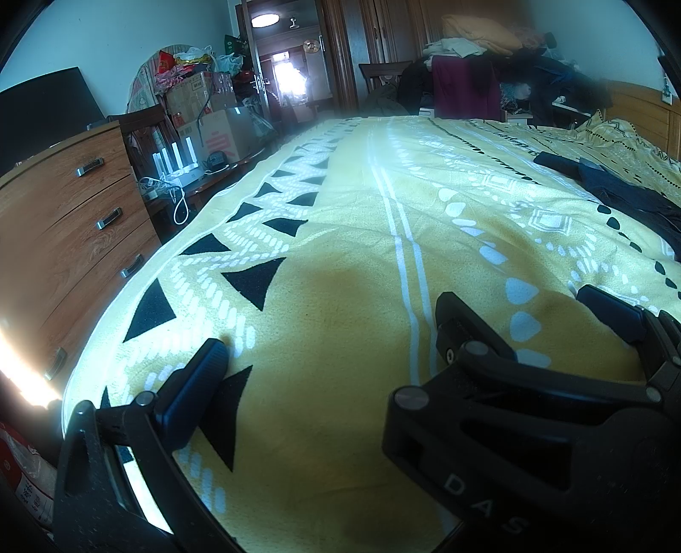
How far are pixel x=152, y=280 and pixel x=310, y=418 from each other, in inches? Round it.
~5 in

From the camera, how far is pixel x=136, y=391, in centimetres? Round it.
~8 cm

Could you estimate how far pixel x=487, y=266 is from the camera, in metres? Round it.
~0.13 m

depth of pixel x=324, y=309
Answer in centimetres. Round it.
~11 cm

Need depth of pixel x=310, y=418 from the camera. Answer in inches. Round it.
~3 in

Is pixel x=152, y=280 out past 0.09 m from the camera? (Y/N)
Y

